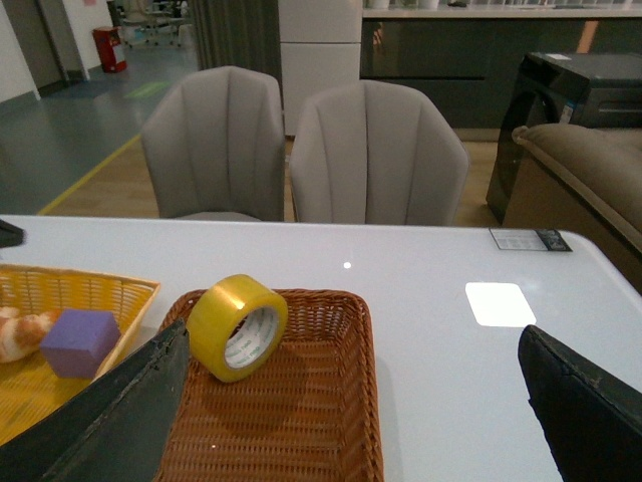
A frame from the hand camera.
How far does the basket seen at (300, 422) sit to either side of the jaws? No need to be exact. Reply in plain English.

For the basket seen at (300, 422): 31 mm left.

How far off is the basket seen at (300, 422) from whoever took this picture? No need to be exact. Reply in plain English.

It's 432 mm away.

